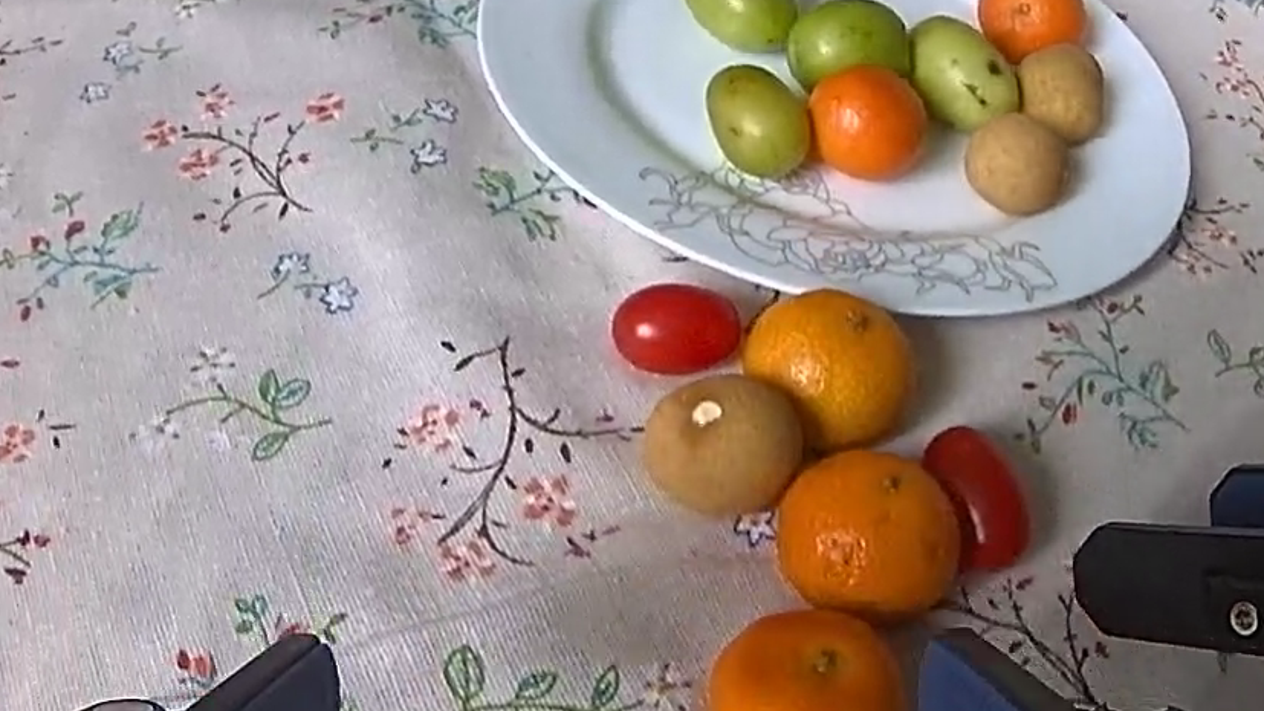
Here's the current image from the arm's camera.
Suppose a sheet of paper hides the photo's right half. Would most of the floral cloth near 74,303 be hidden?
No
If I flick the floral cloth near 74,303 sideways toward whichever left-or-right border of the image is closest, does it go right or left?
Left
